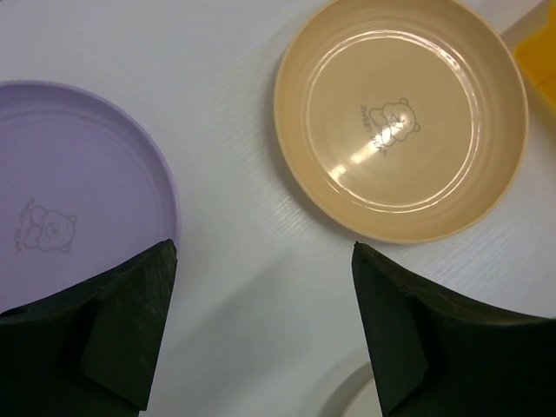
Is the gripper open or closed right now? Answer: open
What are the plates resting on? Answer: a pale, smooth tabletop
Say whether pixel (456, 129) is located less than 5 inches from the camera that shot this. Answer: Nope
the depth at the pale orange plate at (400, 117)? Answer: 10.9 inches
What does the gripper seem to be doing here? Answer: It seems to be moving in over a table to handle or arrange plates.
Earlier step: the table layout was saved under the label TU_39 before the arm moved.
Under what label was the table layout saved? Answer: TU_39
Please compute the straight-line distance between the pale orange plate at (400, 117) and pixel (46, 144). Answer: 10.7 inches
